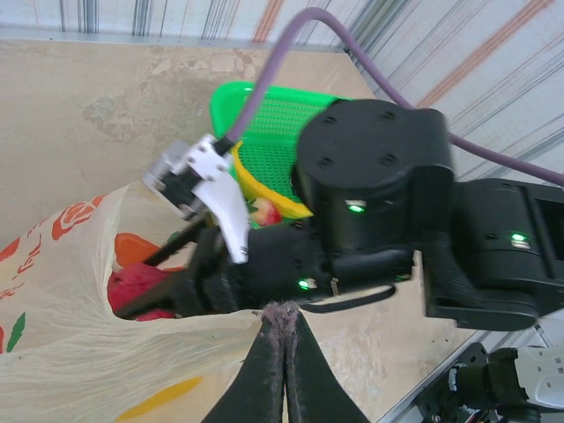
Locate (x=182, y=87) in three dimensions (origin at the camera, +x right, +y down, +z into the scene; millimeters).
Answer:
(-166, -211, 596)

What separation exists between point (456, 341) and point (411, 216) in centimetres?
56.0

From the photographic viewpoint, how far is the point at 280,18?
2.462 ft

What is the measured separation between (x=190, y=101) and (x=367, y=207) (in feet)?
1.668

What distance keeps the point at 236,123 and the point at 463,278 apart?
13.9cm

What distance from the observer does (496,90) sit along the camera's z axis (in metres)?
0.698

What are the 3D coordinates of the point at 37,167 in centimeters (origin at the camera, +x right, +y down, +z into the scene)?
(-30.4, -5.2, 42.9)

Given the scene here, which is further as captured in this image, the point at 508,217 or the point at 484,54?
the point at 484,54

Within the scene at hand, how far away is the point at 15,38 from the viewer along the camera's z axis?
1.655ft

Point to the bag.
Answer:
(80, 353)

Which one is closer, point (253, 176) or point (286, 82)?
point (253, 176)

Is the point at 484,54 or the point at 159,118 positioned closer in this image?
the point at 159,118

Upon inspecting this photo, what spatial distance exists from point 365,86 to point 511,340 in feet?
2.127

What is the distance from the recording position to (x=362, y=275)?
208mm

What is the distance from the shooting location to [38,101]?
47.0 centimetres

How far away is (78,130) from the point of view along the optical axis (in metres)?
0.476

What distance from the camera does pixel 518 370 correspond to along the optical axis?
451 millimetres

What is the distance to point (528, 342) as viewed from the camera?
2.265ft
